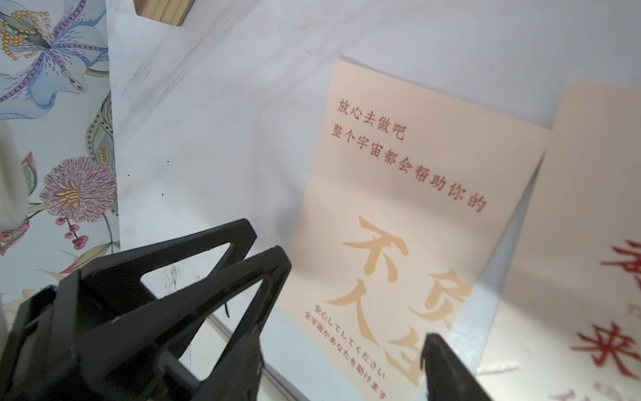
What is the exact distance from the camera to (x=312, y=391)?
0.601 feet

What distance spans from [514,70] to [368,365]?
0.449 feet

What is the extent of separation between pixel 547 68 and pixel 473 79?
2.2cm

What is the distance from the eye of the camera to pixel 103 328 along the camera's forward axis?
10.2 centimetres

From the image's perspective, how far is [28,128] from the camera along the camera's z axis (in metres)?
0.39

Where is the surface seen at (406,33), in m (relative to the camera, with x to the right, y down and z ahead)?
(0.035, -0.063, 0.113)

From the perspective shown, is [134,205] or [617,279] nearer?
[617,279]

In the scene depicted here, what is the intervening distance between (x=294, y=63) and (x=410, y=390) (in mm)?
161

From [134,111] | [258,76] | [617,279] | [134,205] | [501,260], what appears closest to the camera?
[617,279]

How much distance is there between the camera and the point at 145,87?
298mm

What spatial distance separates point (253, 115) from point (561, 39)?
15.6cm

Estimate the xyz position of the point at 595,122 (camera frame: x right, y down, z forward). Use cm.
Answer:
(8.0, -2.1, 7.9)

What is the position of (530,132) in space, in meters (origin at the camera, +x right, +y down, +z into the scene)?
(0.068, -0.021, 0.090)

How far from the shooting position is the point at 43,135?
39.7 centimetres

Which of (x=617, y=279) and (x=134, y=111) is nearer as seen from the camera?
(x=617, y=279)

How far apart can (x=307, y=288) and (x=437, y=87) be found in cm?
12.2

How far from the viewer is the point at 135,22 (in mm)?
296

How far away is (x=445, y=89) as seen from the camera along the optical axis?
106 mm

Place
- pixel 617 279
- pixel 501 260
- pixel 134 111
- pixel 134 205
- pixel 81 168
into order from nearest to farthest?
pixel 617 279 → pixel 501 260 → pixel 134 111 → pixel 134 205 → pixel 81 168

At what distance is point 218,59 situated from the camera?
0.21 metres

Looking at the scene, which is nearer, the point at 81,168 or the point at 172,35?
the point at 172,35

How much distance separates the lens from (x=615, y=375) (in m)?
0.09

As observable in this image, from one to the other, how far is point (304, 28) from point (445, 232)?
116 millimetres
